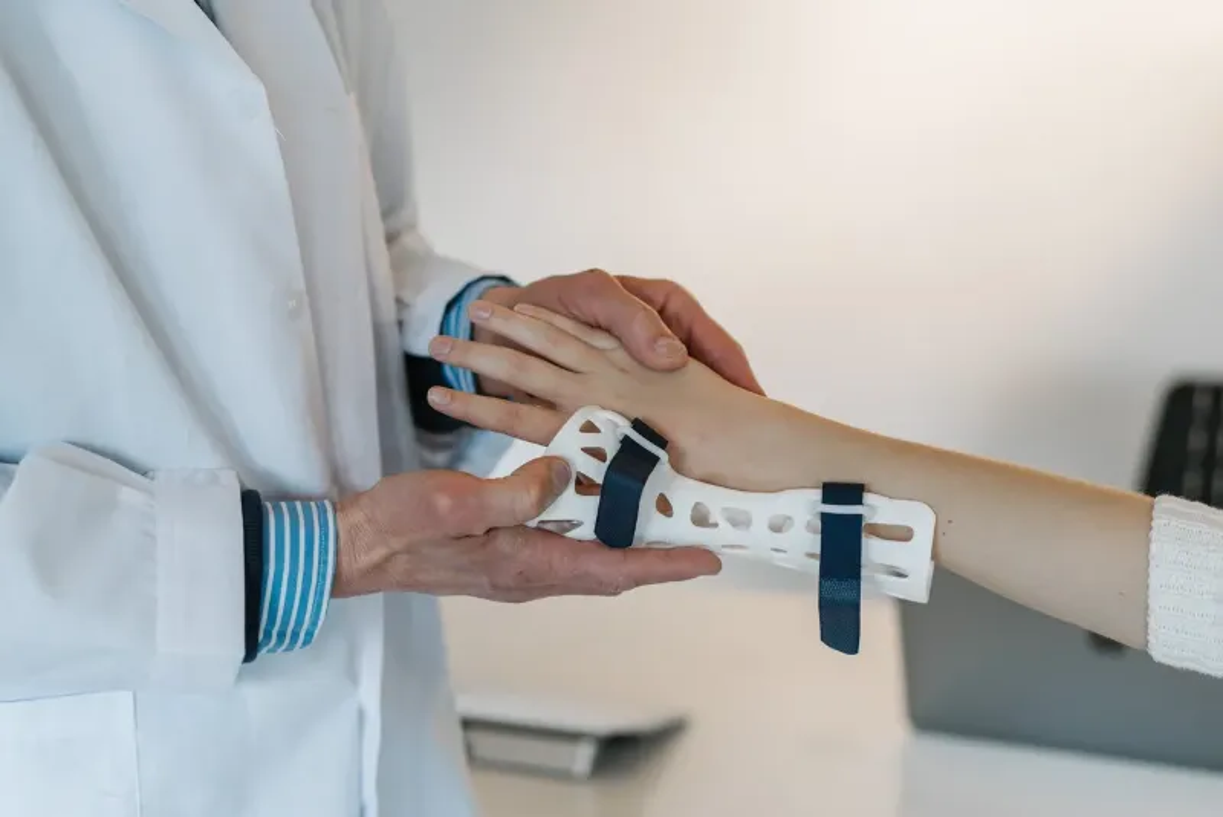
- the blue and white striped cuff located at <295, 572> distance from lens: 75.0 cm.
- camera-nearest of the perforated plastic splint and the surface at <1018, 684>: The perforated plastic splint.
- the surface at <266, 595> depth estimate: 74.5 cm.
- measured depth of the surface at <332, 542>: 75.6 cm.
- depth to the surface at <1145, 675>: 111.8 cm.
